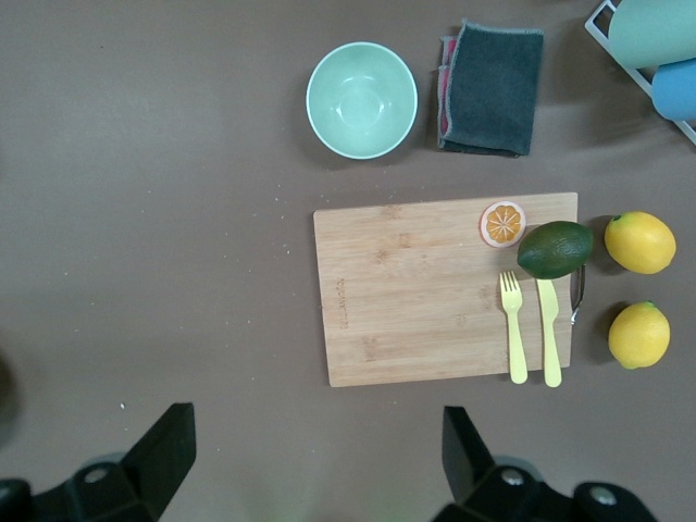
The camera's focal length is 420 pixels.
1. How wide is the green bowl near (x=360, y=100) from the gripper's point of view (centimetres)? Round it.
Approximately 12 cm
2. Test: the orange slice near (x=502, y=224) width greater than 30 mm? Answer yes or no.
Yes
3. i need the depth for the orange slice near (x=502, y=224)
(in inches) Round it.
Approximately 21 in
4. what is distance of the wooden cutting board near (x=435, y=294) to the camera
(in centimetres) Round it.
Approximately 55 cm
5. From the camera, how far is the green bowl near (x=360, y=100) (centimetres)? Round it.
Approximately 49 cm
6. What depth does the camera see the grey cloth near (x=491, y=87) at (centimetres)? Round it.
Approximately 49 cm
